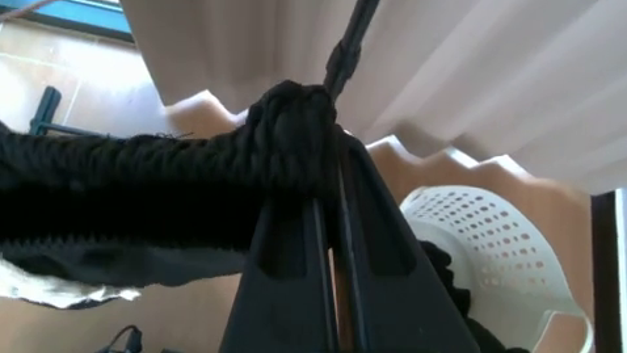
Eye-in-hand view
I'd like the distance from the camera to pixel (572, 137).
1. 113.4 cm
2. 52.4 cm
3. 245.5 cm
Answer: 1. 113.4 cm
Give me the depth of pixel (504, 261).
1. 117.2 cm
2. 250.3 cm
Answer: 1. 117.2 cm
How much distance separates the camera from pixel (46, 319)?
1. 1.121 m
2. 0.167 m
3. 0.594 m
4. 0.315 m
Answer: 1. 1.121 m
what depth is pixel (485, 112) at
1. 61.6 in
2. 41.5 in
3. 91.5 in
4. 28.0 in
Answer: 2. 41.5 in
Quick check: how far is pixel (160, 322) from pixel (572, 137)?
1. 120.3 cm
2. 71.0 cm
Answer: 1. 120.3 cm
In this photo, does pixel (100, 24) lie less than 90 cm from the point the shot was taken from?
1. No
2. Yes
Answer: 1. No
